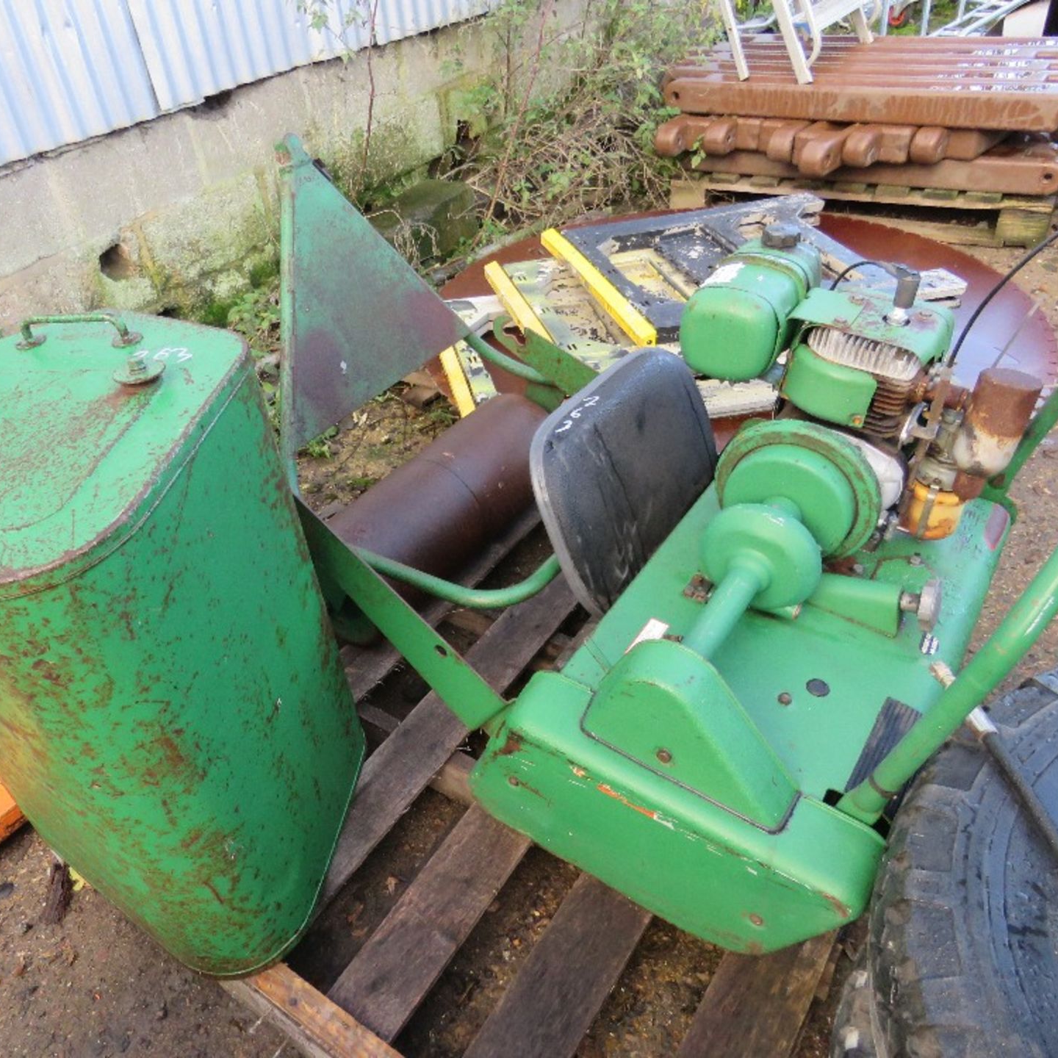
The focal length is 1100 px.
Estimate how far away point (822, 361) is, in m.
1.26
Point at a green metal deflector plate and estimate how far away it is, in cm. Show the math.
Location: (347, 305)
Edge pixels: (293, 136), (361, 404)
Size in the image = sqrt((361 - 293)^2 + (404 - 136)^2) = 276 px
True size ≈ 38.6 cm
Distance = focal length * true size / size in the image = 1100 * 38.6 / 276 = 153.8 cm
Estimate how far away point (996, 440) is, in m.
1.19
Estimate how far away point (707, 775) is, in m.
1.10
